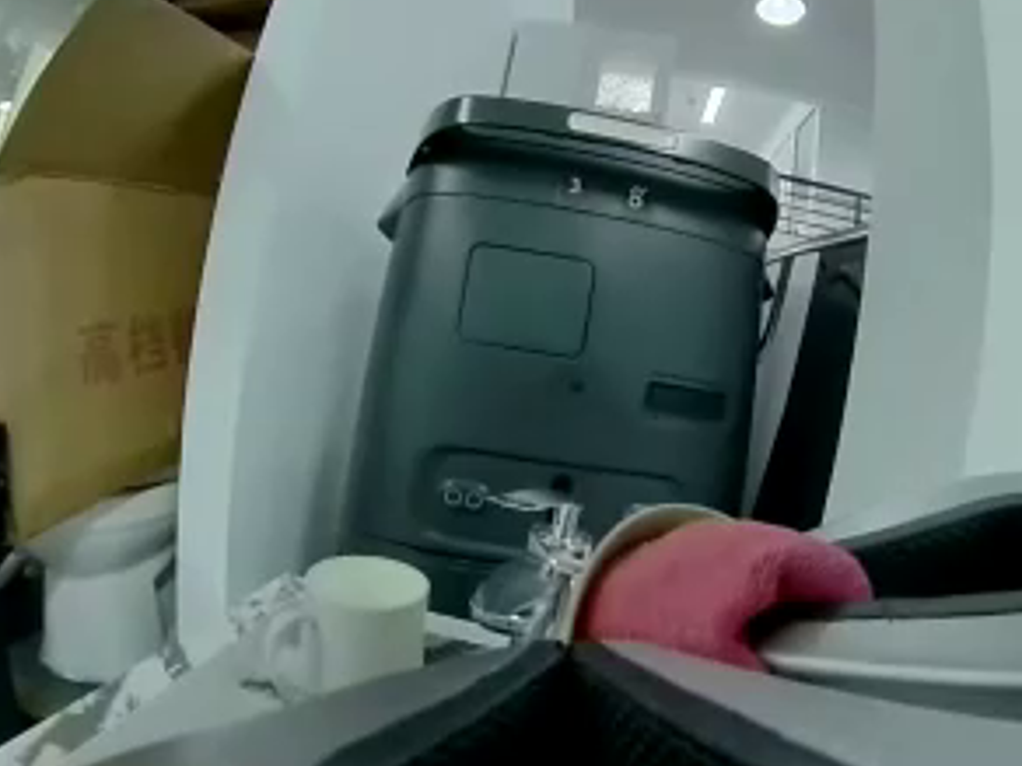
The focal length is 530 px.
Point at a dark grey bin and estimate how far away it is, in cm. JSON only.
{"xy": [568, 337], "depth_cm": 64.5}
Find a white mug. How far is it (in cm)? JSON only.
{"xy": [362, 624], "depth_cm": 30.5}
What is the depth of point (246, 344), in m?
0.647
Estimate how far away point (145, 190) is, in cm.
65.8
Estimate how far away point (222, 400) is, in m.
0.651
